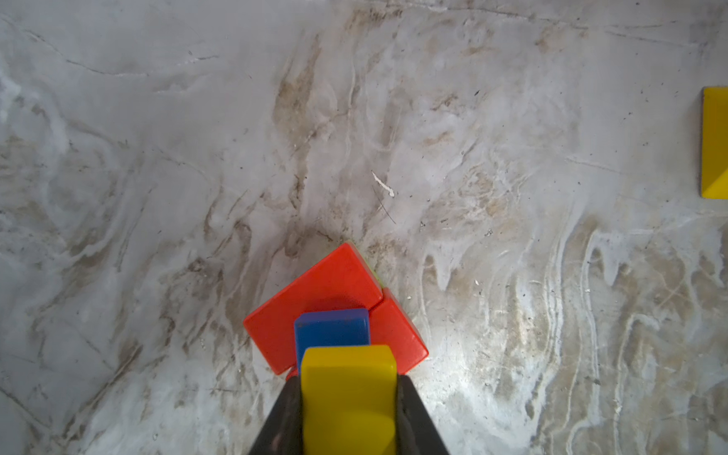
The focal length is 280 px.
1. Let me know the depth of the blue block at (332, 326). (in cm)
10.9cm
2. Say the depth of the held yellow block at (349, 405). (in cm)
8.4cm
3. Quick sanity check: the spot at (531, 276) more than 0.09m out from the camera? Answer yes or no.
yes
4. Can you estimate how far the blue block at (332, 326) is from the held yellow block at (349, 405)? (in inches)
1.2in
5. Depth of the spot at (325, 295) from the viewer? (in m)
0.125m
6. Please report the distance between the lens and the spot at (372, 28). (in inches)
6.8in
